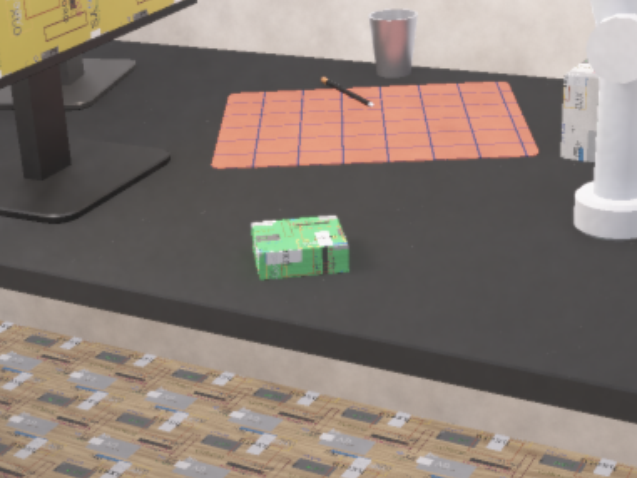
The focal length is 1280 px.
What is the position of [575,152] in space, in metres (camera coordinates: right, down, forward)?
(0.275, -0.092, 1.399)

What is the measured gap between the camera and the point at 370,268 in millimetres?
1164

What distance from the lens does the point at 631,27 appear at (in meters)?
1.123

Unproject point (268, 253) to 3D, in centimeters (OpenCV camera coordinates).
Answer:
(-4.5, 1.3, 113.9)

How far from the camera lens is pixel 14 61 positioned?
130.4 cm

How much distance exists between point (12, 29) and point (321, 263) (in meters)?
0.417

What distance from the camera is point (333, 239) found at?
1157 millimetres

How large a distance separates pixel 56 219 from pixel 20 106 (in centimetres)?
15.0

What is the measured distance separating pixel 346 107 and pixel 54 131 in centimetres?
39.1

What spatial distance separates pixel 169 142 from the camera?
4.988ft

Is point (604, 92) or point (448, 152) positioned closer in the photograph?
point (604, 92)

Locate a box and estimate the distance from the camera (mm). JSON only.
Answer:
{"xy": [300, 248], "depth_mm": 1143}

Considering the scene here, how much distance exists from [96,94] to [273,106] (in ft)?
0.802

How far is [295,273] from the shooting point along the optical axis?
1.150 m

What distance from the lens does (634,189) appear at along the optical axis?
1.193 meters

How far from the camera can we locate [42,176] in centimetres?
138.8

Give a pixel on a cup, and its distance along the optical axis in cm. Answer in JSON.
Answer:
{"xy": [393, 40], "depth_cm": 170.5}
